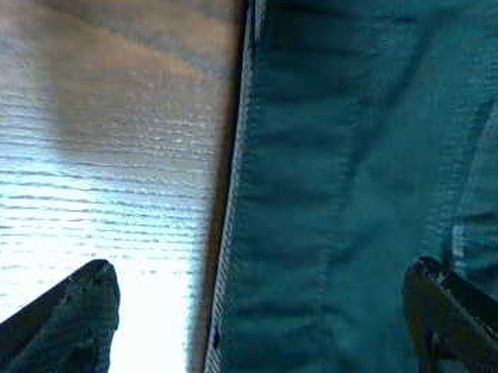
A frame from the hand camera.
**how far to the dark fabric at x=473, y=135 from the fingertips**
Around 0.147 m

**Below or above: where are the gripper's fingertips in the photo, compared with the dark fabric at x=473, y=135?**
Below

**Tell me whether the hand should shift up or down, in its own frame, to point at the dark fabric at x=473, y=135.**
Down

